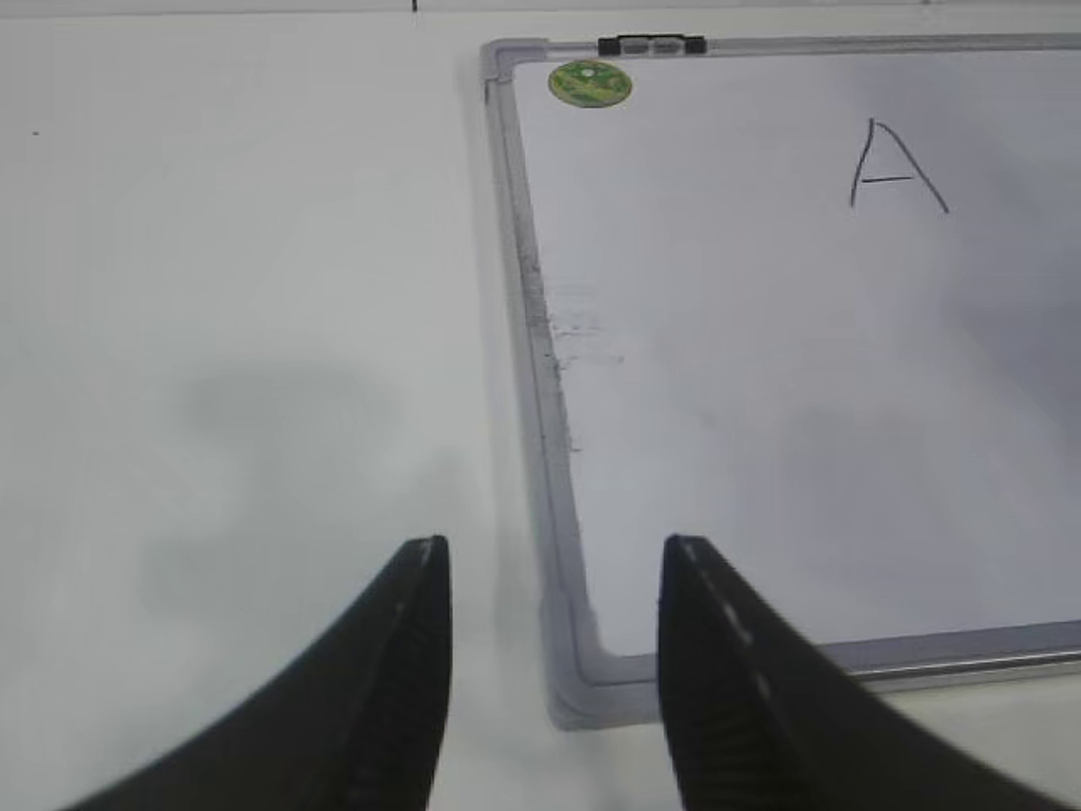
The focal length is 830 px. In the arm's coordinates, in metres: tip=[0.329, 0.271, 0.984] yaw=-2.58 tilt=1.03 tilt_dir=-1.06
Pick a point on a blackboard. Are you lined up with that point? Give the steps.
Blackboard: at (759, 421)
Spot straight below the gripper: below the picture
Offset right in the picture ≈ 0.110 m
Offset up in the picture ≈ 0.168 m
Picture right, in the arm's axes = (cos(yaw), sin(yaw)) = (cos(-2.58), sin(-2.58)) = (-0.846, -0.533)
Picture up, in the arm's axes = (-sin(yaw), cos(yaw)) = (0.533, -0.846)
Move = offset right × picture right + offset up × picture up = 0.110 × (-0.846, -0.533) + 0.168 × (0.533, -0.846) = (-0.004, -0.201) m
New position = tip + move = (0.329, 0.271) + (-0.004, -0.201) = (0.325, 0.070) m
Length of the move = √((-0.004)² + (-0.201)²) = 0.201 m
Lined up (within 0.02 m)? 0.201 ≥ 0.02, so no
